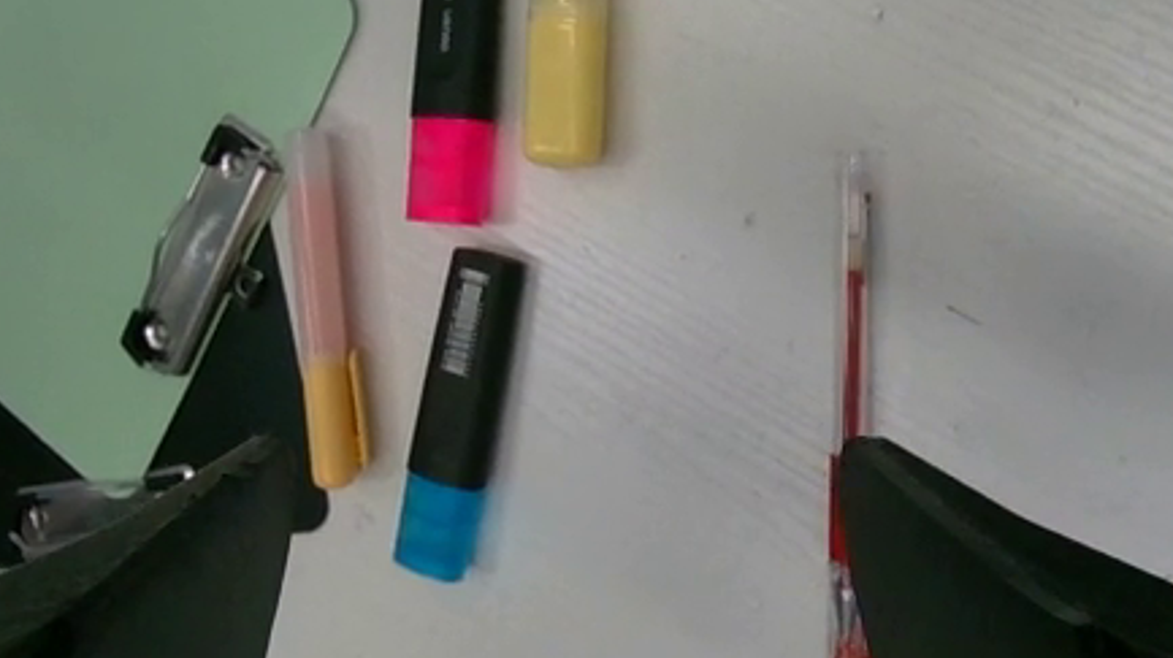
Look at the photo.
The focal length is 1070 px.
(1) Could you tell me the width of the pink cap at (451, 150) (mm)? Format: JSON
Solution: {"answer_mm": 25}
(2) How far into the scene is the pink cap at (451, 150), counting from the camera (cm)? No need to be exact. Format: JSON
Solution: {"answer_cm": 32}
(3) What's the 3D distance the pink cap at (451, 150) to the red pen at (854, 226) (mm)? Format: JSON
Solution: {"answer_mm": 121}
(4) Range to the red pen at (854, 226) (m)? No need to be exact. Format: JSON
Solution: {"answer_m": 0.29}
